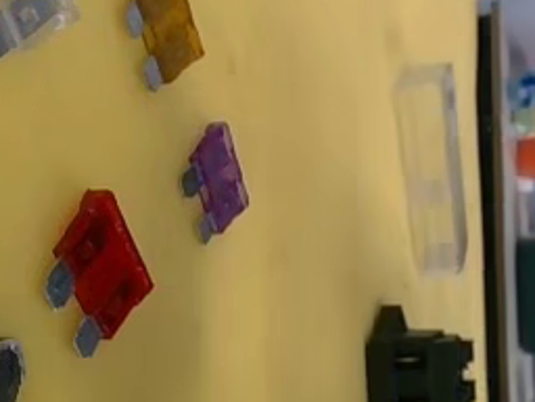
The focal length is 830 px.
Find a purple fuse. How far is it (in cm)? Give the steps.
Location: (212, 176)
Edge pixels: (200, 139), (225, 228)
Size in the image = √((225 - 200)² + (228 - 139)²) = 92 px
True size ≈ 1.8 cm
Distance = focal length · true size / size in the image = 830 · 1.8 / 92 = 16.2 cm
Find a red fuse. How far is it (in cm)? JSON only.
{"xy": [101, 271], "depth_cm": 11.8}
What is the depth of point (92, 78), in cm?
12.3
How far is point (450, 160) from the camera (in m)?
0.357
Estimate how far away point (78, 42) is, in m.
0.120
